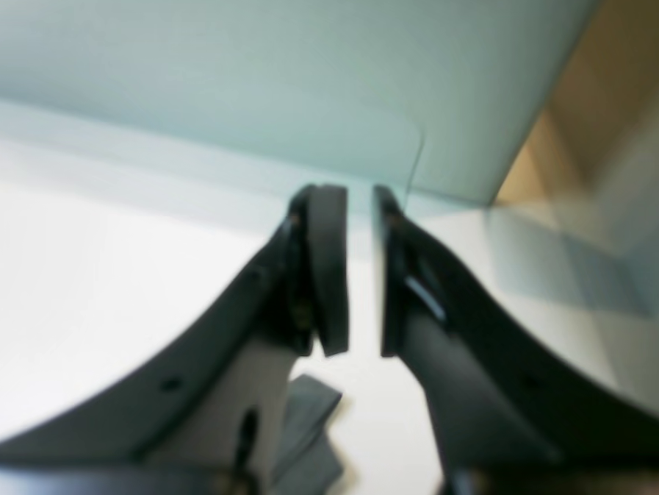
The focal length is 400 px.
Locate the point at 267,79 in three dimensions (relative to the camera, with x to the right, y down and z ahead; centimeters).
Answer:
(-6.0, -16.6, 40.1)

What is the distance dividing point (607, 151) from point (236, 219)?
0.457 metres

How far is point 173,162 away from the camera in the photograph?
18.04 inches

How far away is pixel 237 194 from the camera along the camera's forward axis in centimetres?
43.8

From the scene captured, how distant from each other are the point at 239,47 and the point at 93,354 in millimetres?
289

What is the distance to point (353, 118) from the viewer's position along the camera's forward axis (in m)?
0.414

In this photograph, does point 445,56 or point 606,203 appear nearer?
point 445,56

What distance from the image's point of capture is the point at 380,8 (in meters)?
0.331

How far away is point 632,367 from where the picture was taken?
1.143ft

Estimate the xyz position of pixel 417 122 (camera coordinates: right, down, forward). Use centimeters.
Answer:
(9.0, -12.7, 40.3)

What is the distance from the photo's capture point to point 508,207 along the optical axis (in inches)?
18.95

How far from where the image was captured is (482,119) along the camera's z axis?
389 mm

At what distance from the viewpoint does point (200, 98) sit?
17.10 inches

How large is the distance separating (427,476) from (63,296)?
309 mm

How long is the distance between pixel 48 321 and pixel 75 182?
0.163 m

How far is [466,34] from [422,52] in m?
0.039

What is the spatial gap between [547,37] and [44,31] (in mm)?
473

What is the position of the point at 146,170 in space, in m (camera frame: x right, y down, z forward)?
(-0.194, -0.083, 0.444)

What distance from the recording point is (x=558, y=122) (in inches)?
23.87

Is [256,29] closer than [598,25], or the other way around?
[256,29]
